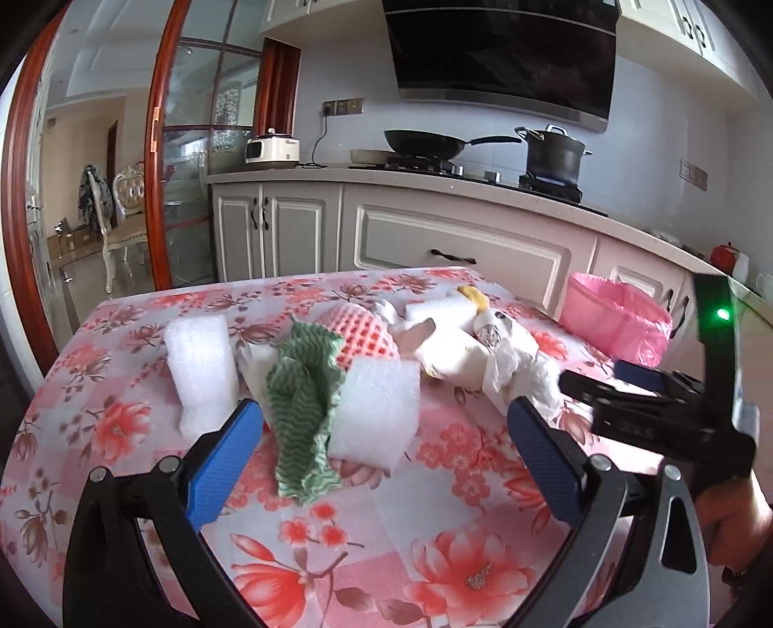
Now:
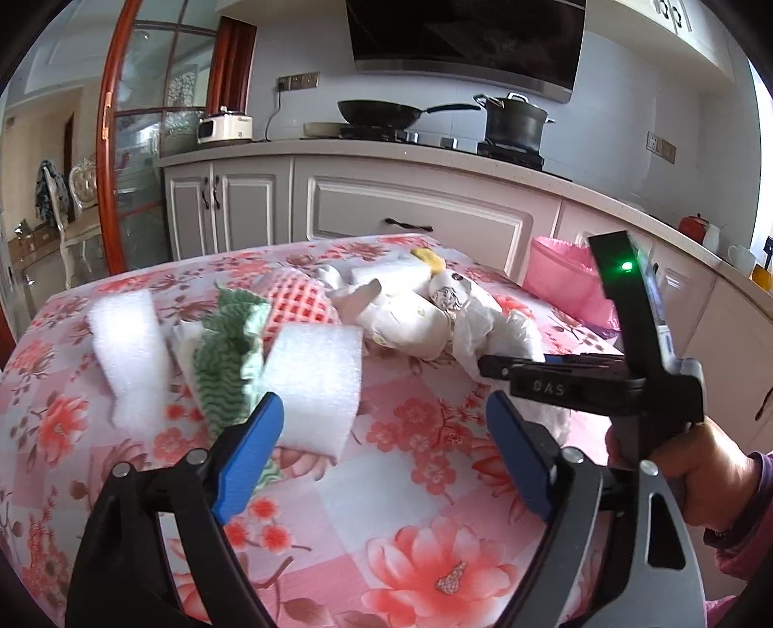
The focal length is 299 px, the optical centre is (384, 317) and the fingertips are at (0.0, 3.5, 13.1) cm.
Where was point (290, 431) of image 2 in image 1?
[354, 447]
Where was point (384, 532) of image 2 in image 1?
[427, 535]
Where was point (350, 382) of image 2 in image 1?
[409, 409]
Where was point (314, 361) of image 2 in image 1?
[380, 390]
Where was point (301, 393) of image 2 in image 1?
[370, 416]
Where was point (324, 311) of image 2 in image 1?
[386, 346]
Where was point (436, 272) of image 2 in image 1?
[481, 310]
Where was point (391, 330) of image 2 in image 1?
[440, 363]
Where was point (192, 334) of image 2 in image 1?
[260, 356]
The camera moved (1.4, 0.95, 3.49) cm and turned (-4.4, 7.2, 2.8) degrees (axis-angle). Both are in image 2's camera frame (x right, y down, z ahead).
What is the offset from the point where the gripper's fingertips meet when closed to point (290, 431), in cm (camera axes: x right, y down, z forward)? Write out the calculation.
In image 1: (354, 447)
Lens distortion: too large to triangulate
Estimated depth ≈ 15.3 cm
Right of the camera ≈ -5.3 cm
Down from the camera ≈ 6.4 cm
From the fingertips = (right, down, depth) − fingertips = (-5.3, 6.4, 15.3) − (0.0, 3.5, 13.1) = (-5.3, 2.9, 2.2) cm
If I closed now, would that point be between the fingertips? no
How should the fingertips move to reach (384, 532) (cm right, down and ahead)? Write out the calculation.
In image 1: (427, 535)
Lens distortion: too large to triangulate
Estimated depth ≈ 13.5 cm
Right of the camera ≈ 0.0 cm
Down from the camera ≈ 12.0 cm
From the fingertips = (right, down, depth) − fingertips = (0.0, 12.0, 13.5) − (0.0, 3.5, 13.1) = (0.0, 8.5, 0.4) cm
If I closed now, would that point be between the fingertips? no
